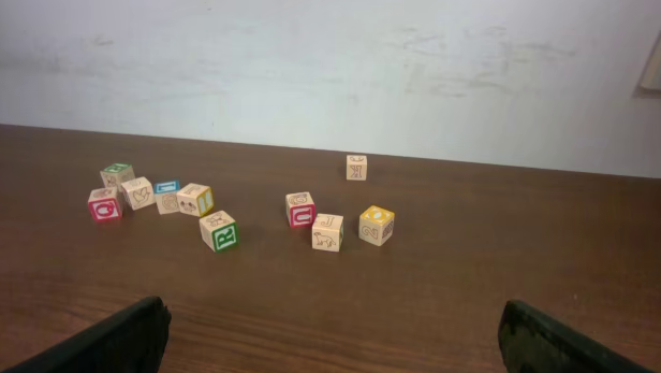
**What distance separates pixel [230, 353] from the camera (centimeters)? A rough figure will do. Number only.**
27

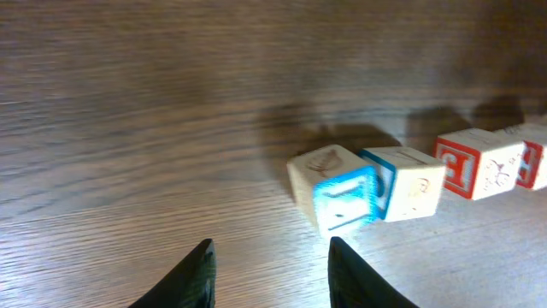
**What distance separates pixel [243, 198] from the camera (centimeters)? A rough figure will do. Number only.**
14

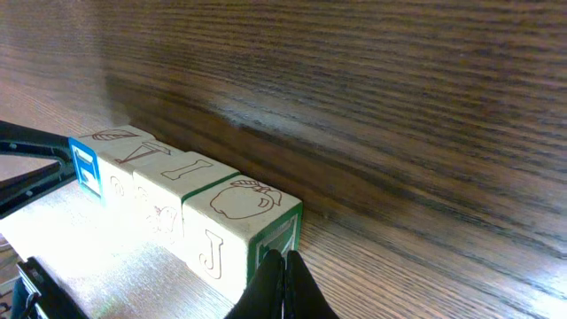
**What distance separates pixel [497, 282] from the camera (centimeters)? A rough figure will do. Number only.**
8

